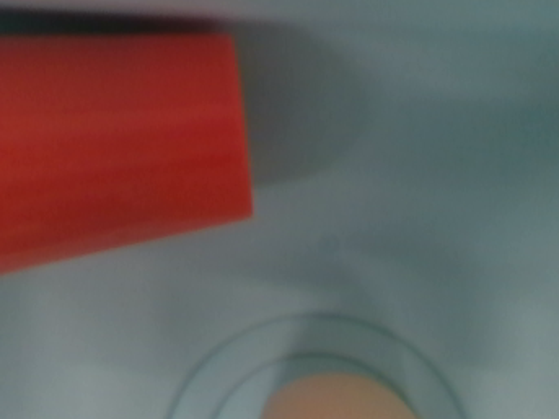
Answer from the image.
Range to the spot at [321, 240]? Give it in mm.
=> 185mm
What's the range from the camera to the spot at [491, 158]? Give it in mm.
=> 182mm
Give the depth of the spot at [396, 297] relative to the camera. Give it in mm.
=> 186mm
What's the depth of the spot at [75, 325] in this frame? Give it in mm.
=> 188mm
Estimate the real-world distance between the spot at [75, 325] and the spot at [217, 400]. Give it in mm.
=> 30mm
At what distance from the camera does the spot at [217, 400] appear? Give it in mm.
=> 190mm
